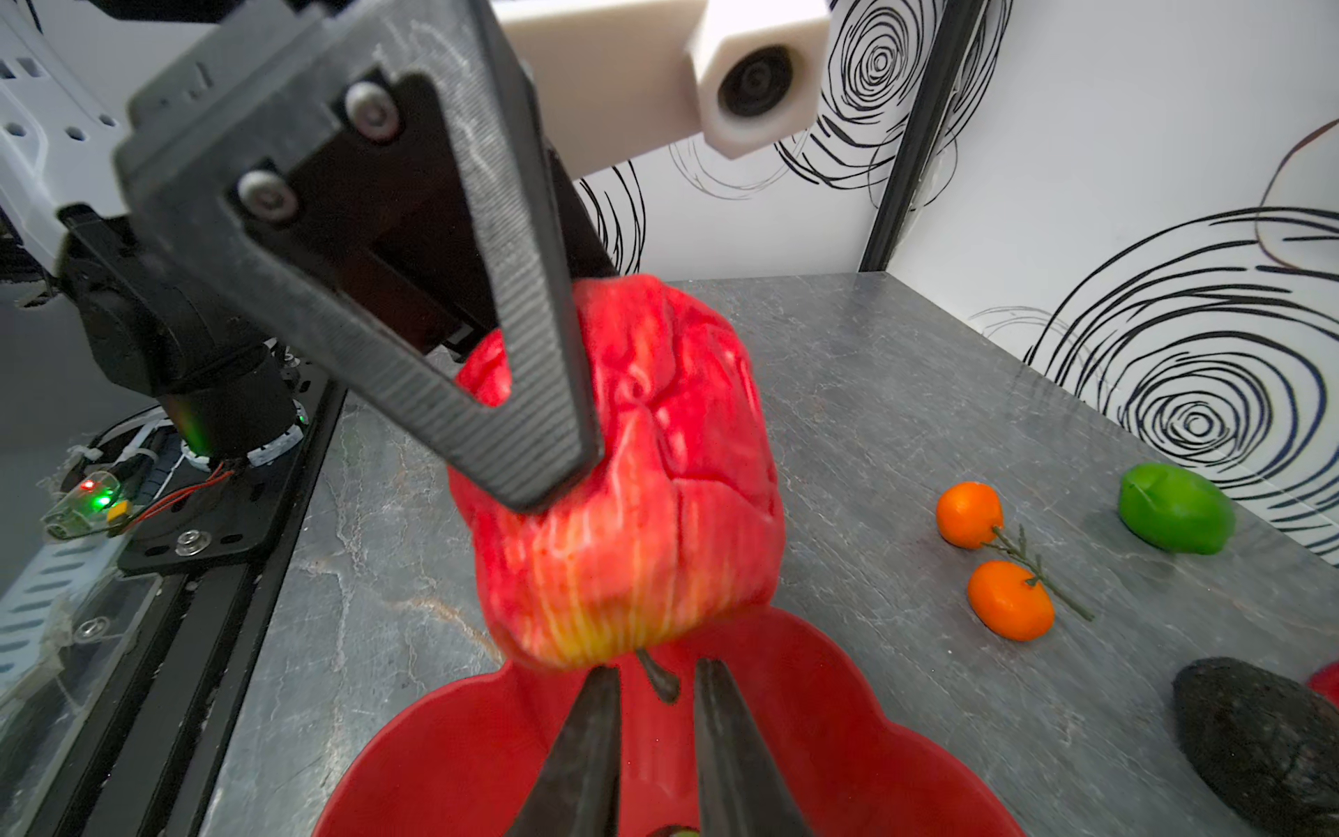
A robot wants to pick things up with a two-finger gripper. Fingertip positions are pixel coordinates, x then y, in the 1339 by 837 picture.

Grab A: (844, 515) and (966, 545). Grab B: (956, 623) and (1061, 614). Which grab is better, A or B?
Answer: B

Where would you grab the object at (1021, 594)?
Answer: [[951, 565], [1066, 642]]

